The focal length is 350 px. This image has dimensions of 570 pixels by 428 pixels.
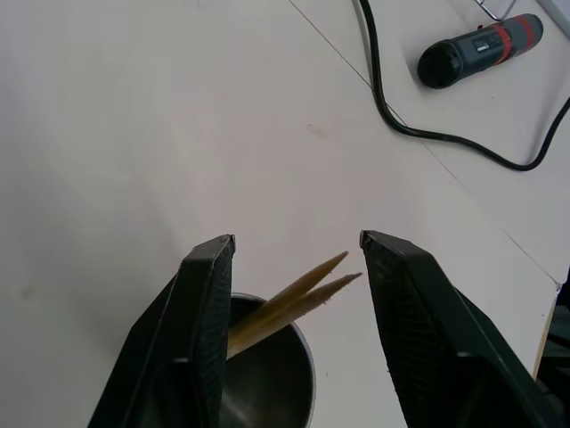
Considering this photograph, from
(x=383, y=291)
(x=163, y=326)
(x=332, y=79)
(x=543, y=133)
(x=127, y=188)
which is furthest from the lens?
(x=543, y=133)

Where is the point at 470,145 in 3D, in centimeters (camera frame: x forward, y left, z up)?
(29.7, -16.5, 5.8)

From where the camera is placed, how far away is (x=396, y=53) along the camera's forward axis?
0.287 meters

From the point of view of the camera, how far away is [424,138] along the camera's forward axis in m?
0.277

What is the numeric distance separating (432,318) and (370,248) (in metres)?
0.035

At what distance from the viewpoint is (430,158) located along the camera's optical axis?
28.0 cm

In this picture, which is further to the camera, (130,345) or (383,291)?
(383,291)

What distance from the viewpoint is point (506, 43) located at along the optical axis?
0.292m

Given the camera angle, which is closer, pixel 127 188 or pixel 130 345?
pixel 130 345

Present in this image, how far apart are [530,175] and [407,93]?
0.506 ft

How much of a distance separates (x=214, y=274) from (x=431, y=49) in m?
0.280

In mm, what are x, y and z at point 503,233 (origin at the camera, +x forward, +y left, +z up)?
(296, -193, -17)

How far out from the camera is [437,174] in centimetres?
27.9

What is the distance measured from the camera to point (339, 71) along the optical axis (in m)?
0.262

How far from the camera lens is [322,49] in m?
0.261

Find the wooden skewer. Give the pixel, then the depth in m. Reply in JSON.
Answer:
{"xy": [290, 299], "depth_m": 0.142}

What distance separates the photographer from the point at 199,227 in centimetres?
19.9

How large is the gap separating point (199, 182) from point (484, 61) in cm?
25.0
